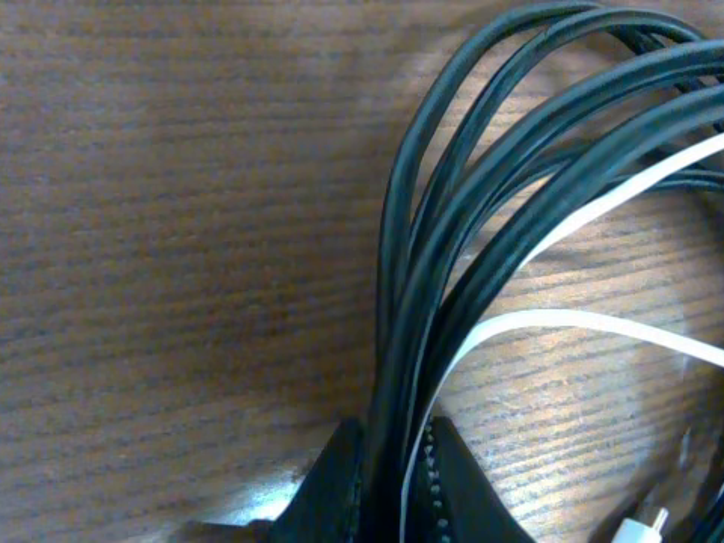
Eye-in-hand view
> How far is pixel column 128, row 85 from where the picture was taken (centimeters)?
9.0 centimetres
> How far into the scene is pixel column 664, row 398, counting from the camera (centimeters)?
12.7 centimetres
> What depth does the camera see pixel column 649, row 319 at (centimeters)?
12.4 centimetres
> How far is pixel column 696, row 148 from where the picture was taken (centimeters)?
10.1 centimetres
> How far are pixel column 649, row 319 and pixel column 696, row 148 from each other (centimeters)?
4.6 centimetres
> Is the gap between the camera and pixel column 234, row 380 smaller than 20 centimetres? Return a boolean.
true
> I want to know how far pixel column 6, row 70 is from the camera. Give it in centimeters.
8.6 centimetres
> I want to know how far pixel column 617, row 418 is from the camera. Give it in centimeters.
12.3 centimetres
